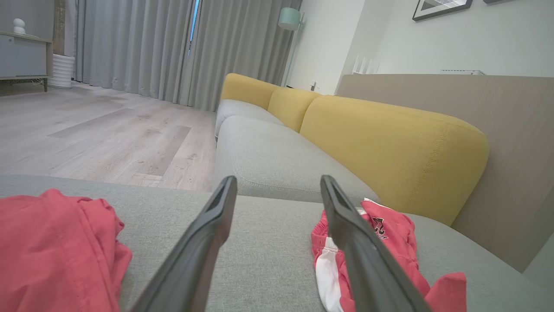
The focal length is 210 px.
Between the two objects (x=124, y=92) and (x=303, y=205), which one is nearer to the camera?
(x=303, y=205)

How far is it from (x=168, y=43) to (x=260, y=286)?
3680 mm

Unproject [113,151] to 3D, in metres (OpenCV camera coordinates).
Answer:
(-0.982, -0.089, 1.244)

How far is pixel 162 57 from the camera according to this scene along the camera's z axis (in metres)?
3.01

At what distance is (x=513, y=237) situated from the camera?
0.67m

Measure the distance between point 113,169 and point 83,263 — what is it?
114.8 centimetres

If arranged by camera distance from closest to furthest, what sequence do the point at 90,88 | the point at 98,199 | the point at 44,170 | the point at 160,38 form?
the point at 98,199 < the point at 44,170 < the point at 90,88 < the point at 160,38

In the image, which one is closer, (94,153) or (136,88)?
(94,153)

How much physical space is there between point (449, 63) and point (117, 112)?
2708 millimetres

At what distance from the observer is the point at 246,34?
3187 mm

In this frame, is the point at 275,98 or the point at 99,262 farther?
the point at 275,98

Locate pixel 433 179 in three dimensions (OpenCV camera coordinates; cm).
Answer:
(53.0, 4.4, 70.5)

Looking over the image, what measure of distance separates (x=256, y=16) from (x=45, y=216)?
12.308 feet

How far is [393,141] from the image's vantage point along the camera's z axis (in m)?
0.83

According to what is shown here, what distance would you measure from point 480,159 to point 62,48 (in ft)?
11.96

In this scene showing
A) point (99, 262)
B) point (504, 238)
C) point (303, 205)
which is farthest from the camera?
point (504, 238)

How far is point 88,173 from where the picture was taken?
3.187 ft

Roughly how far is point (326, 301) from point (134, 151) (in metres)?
1.49

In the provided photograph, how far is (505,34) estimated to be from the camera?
3.205 feet

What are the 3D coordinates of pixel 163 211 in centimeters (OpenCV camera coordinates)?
(-16.8, 6.7, 31.1)

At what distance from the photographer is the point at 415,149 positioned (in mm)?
732

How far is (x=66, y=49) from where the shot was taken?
248.2 centimetres

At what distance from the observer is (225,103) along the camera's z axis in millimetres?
2211
